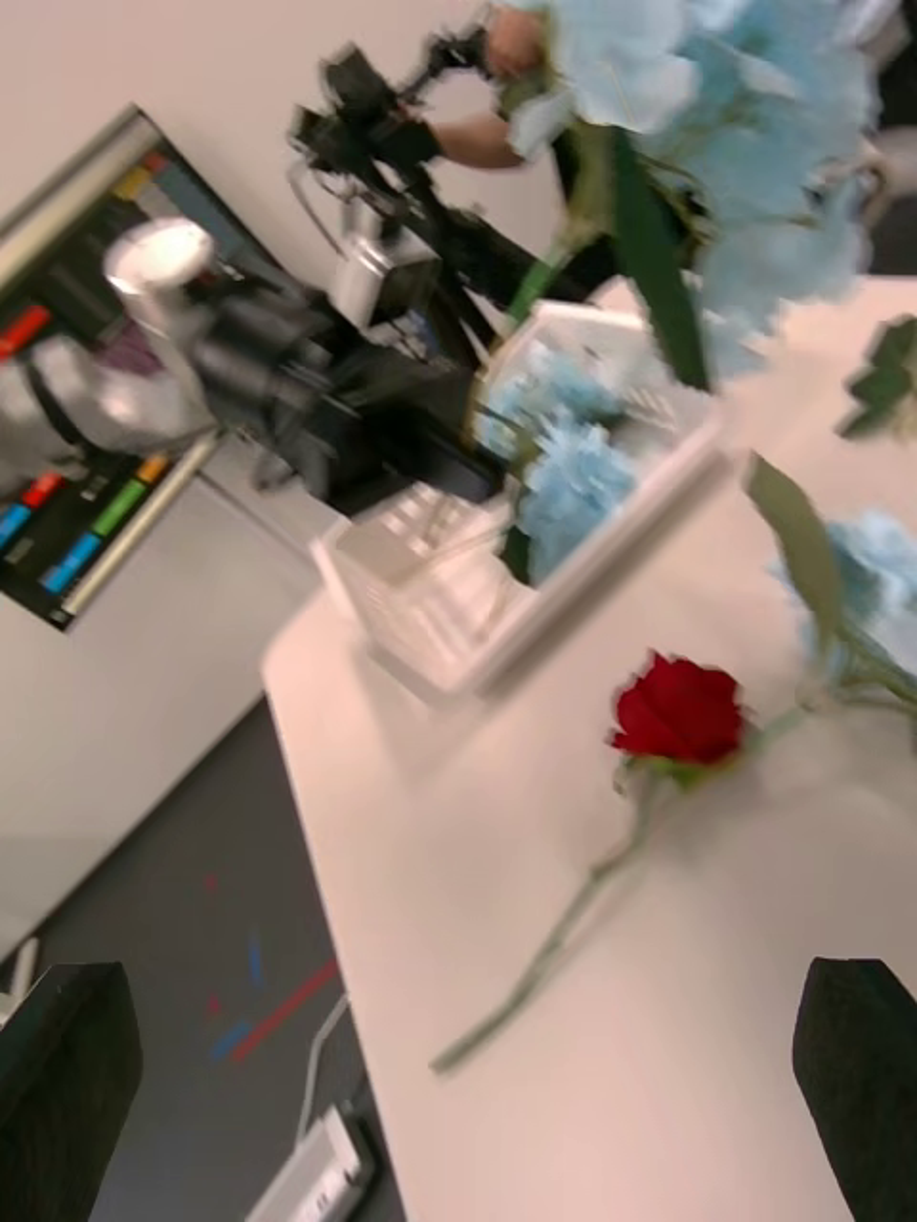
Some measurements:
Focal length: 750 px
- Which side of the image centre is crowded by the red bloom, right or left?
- right
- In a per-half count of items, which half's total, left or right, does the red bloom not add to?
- left
